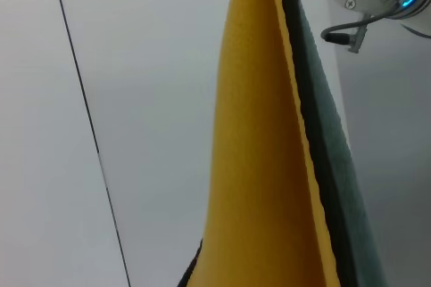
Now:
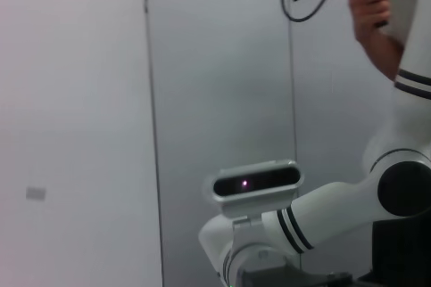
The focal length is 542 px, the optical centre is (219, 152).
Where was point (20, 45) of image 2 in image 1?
[187, 1]
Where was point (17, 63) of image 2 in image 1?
[187, 21]
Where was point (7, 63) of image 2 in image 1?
[177, 23]
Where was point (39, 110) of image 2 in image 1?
[215, 68]
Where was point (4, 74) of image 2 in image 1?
[176, 35]
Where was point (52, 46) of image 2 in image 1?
out of view
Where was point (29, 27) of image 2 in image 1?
out of view
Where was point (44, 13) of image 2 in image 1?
out of view
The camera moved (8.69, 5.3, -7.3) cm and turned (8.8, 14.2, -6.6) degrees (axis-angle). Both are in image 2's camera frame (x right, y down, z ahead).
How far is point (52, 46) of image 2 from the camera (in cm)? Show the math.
Same point in image 1: out of view, so can't triangulate
Estimated depth ≈ 85.6 cm
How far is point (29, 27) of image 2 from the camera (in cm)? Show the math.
Same point in image 1: out of view, so can't triangulate
Estimated depth ≈ 84.5 cm
